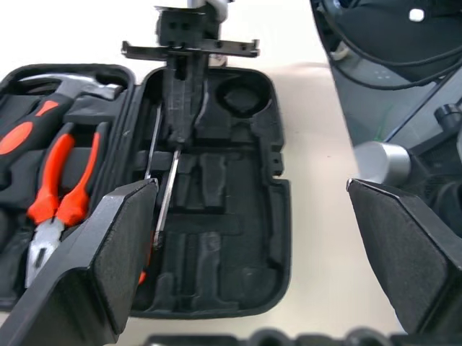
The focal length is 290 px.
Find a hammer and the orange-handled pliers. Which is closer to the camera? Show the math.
Hammer: at (29, 135), depth ≈ 25.5 cm
Orange-handled pliers: at (52, 215), depth ≈ 21.8 cm
Compare the depths: 21.8 < 25.5
Answer: orange-handled pliers
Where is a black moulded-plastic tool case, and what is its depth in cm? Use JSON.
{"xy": [221, 263], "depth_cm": 21.3}
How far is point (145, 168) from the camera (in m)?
0.248
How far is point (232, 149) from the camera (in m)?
0.276
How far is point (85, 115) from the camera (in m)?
0.273
